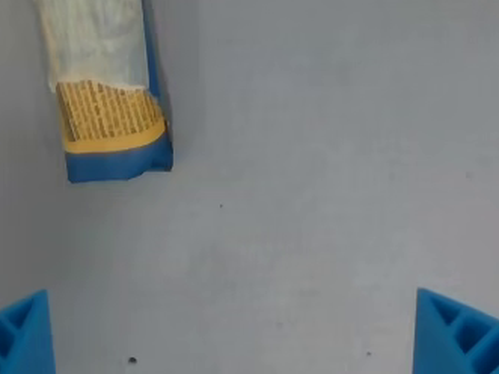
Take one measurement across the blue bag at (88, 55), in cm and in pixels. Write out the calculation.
Physical size ≈ 3.6 cm
Edge pixels: (46, 63), (155, 44)
Size in the image = √((155 − 46)² + (63 − 44)²) = 111 px
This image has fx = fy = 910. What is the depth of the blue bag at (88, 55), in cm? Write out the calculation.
Distance = focal length × physical size / size in the image = 910 × 3.6 / 111 = 29.5 cm
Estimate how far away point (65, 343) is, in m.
0.38
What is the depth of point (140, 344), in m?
0.38
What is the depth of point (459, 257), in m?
0.36
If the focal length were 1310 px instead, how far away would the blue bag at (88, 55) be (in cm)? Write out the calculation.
Distance = focal length × physical size / size in the image = 1310 × 3.6 / 111 = 42.5 cm
